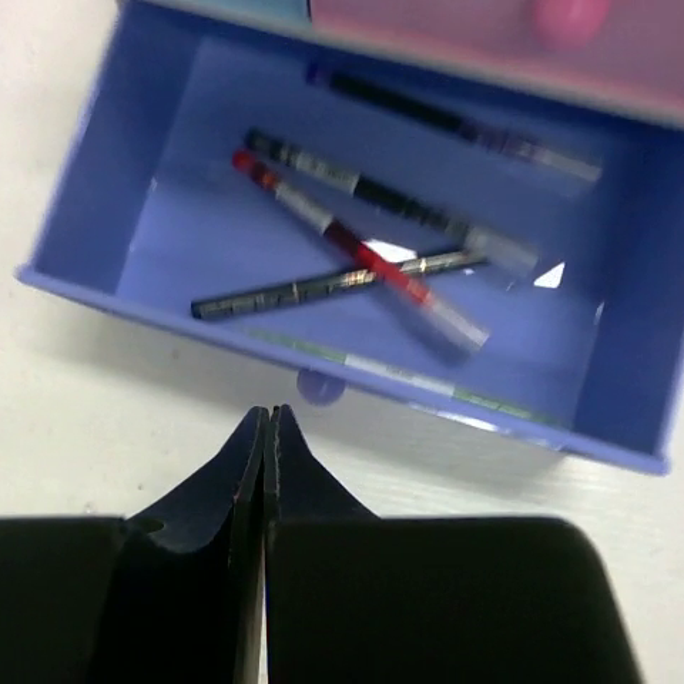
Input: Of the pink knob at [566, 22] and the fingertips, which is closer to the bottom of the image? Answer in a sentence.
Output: The fingertips are nearer the bottom of the image than the pink knob at [566, 22].
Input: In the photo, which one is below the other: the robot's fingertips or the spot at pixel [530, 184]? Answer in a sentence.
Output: In the photo, the robot's fingertips are below the spot at pixel [530, 184].
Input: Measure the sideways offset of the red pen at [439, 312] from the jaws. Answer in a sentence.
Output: The side offset from the fingertips to the red pen at [439, 312] works out to 71 millimetres right.
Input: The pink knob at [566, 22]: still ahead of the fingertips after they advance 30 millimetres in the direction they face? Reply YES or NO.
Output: YES.
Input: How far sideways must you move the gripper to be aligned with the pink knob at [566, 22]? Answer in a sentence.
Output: The lateral shift required before the jaws line up with the pink knob at [566, 22] is 77 millimetres right.
